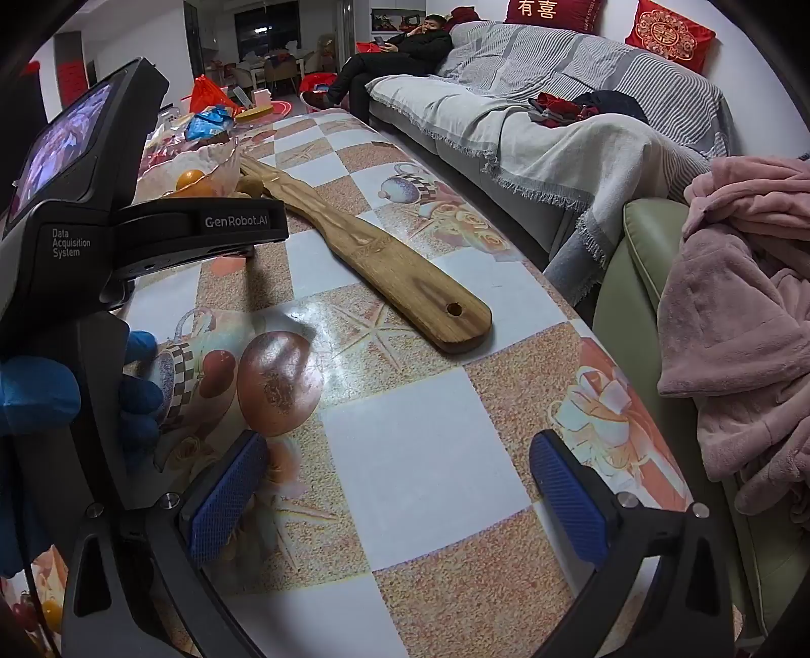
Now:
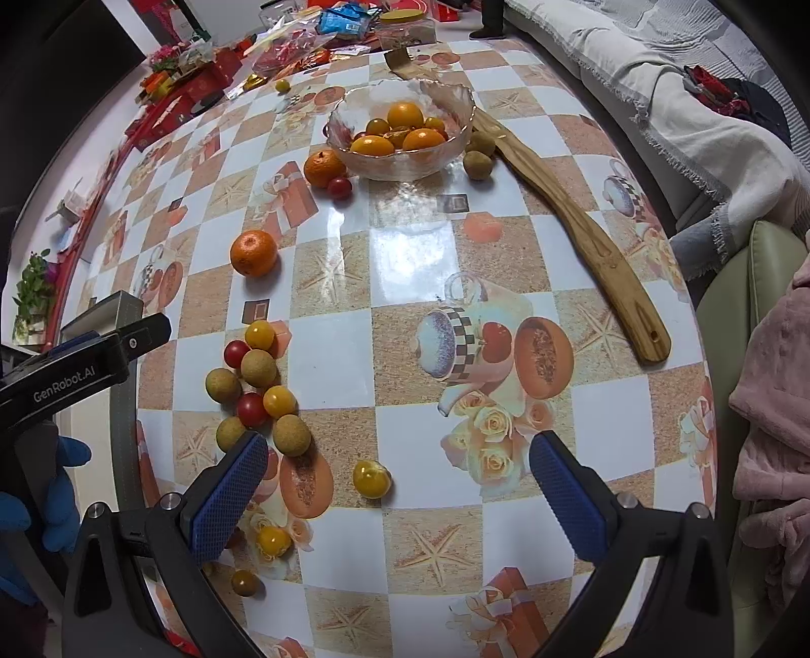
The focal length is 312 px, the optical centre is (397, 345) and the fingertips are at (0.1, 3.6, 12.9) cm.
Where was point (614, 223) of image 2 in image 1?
[390, 215]
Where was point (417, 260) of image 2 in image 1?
[163, 308]
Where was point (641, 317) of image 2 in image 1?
[426, 292]
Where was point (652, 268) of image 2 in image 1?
[446, 241]
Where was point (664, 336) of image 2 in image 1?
[476, 306]
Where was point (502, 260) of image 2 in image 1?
[241, 284]
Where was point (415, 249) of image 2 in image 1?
[163, 298]
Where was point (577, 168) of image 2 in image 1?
[352, 183]
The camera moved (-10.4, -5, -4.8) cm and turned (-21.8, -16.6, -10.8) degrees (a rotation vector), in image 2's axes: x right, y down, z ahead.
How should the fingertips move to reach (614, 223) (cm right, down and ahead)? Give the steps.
Match in image 1: (390, 215)
Lens distortion: too large to triangulate
Depth ≈ 18.8 cm
Right of the camera ≈ 17.1 cm
Down from the camera ≈ -9.6 cm
Offset = (right, down, depth) - fingertips = (17.1, -9.6, 18.8) - (0.1, 3.6, 12.9) = (17.0, -13.2, 5.9) cm
Between the fingers? no
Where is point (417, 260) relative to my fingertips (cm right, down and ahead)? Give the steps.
Match in image 1: (163, 308)
Lens distortion: too large to triangulate
Depth ≈ 21.4 cm
Right of the camera ≈ 1.4 cm
Down from the camera ≈ -6.0 cm
Offset = (right, down, depth) - fingertips = (1.4, -6.0, 21.4) - (0.1, 3.6, 12.9) = (1.3, -9.6, 8.5) cm
Between the fingers? no
